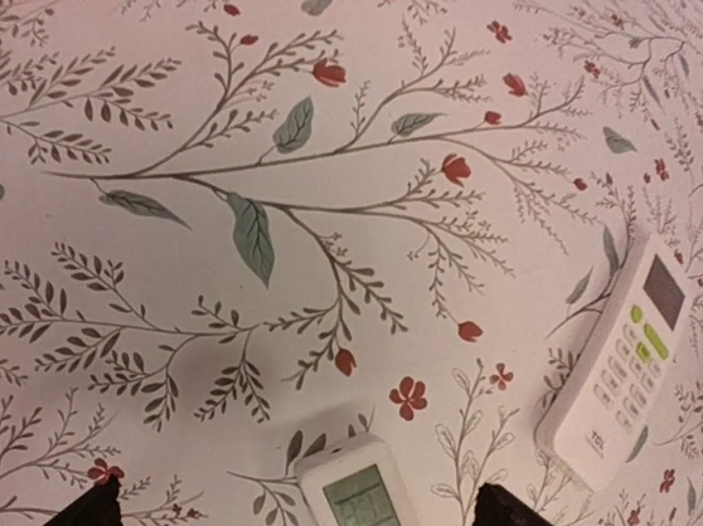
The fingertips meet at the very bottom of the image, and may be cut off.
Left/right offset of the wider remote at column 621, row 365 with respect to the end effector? Right 156 mm
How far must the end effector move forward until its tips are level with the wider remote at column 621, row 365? 73 mm
